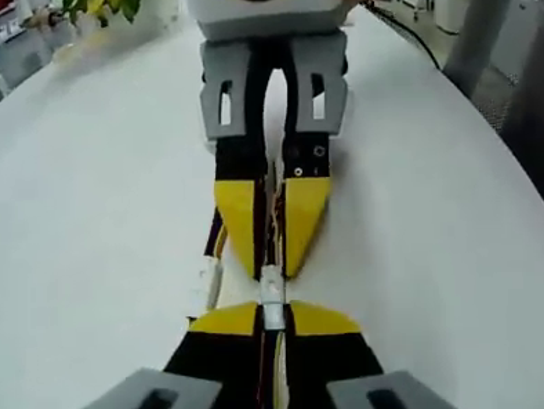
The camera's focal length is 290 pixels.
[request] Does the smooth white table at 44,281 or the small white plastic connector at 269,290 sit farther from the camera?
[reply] The smooth white table.
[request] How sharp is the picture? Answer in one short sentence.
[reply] The picture is somewhat soft and blurry, with little fine detail.
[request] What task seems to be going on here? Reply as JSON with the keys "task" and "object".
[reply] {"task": "handling a cable connector with two grippers", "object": "white connector with wires"}
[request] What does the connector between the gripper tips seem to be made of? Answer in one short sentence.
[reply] It seems to be made of plastic.
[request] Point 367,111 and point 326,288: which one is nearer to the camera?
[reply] Point 326,288.
